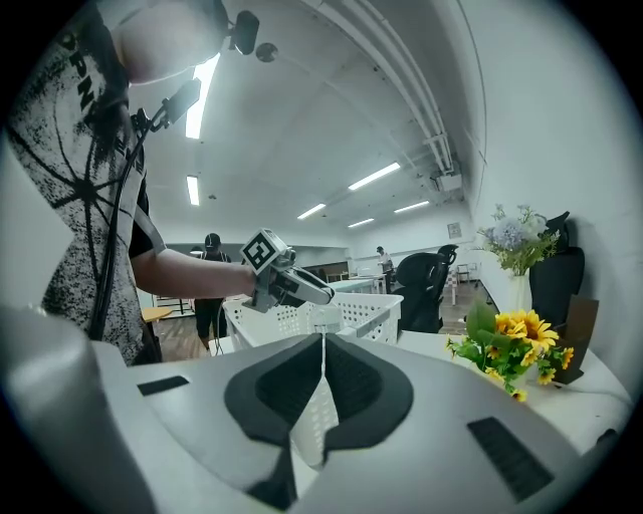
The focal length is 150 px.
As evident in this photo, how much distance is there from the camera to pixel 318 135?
8.477ft

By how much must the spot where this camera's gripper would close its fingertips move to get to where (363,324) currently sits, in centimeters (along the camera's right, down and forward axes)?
(5.2, 2.3, 5.4)

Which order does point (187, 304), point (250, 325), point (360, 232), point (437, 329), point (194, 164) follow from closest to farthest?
point (250, 325) → point (437, 329) → point (194, 164) → point (187, 304) → point (360, 232)

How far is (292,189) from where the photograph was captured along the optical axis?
452.1 centimetres

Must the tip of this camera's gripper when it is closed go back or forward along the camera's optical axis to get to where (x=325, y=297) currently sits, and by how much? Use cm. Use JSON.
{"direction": "forward", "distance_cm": 16.3}

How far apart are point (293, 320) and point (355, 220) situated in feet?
21.067

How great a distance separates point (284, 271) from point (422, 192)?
6.106m

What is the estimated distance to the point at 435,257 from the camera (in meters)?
0.626

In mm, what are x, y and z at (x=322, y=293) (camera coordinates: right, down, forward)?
(-2, 65, 269)

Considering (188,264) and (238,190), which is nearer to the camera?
(188,264)

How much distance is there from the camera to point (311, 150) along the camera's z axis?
9.842ft

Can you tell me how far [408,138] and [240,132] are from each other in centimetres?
339.1

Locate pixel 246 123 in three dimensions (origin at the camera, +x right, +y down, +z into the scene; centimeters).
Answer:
(-139.5, -244.2, 206.8)

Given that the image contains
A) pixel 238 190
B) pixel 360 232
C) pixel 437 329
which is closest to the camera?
pixel 437 329

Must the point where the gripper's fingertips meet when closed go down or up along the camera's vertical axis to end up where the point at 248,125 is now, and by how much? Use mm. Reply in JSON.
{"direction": "up", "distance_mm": 2493}

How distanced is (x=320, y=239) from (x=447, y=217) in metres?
4.843

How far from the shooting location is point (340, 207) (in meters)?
5.894

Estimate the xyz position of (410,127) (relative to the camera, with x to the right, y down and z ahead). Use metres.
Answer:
(1.711, -2.540, 2.192)

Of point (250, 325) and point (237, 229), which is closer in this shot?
point (250, 325)

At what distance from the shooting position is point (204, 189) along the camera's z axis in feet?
12.013

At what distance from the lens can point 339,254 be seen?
6152mm

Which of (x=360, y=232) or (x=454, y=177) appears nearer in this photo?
(x=454, y=177)

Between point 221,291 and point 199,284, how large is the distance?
1.91 inches

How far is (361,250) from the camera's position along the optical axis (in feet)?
19.824

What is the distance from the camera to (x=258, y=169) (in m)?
3.402

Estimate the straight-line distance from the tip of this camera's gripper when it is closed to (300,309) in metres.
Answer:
0.406

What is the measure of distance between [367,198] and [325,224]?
76.42 inches
